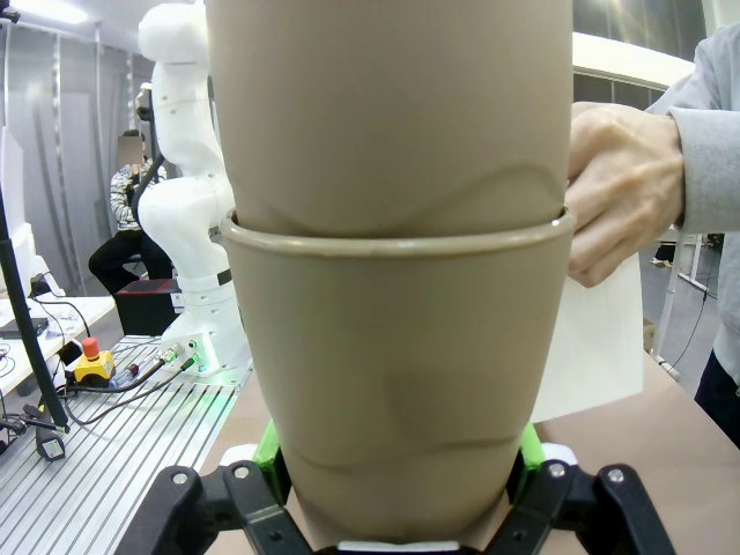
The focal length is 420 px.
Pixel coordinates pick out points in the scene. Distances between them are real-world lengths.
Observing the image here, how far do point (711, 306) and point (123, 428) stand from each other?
413.3cm

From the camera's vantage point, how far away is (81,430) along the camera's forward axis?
0.617m

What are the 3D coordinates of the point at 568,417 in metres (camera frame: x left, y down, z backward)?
(-0.233, 0.145, -0.434)

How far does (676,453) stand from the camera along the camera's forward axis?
0.340 m

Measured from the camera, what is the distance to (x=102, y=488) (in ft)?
1.636

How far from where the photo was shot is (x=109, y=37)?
3049 millimetres

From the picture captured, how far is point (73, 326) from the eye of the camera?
2.657ft

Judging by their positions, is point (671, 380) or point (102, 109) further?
point (102, 109)

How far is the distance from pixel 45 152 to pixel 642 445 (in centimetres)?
415.6

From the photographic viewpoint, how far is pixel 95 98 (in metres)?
3.213

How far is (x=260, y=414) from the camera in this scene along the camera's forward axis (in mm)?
479

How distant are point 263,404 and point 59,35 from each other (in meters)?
3.999

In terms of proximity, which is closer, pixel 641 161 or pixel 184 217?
pixel 641 161

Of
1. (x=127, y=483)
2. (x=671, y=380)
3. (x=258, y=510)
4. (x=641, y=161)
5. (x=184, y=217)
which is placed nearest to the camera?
(x=258, y=510)

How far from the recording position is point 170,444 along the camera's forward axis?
615 mm

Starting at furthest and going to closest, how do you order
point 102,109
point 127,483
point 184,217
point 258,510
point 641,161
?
point 102,109, point 184,217, point 127,483, point 641,161, point 258,510

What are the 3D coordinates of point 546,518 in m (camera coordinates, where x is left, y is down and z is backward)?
(-0.039, 0.049, -0.076)

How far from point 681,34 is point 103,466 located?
335.45 inches

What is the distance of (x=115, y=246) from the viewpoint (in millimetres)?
2992

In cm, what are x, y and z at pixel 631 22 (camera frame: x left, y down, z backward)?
(-427.4, -442.1, -472.1)

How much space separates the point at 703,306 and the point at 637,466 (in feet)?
11.578

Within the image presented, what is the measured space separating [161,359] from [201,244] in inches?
9.91

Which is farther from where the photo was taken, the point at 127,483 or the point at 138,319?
the point at 138,319
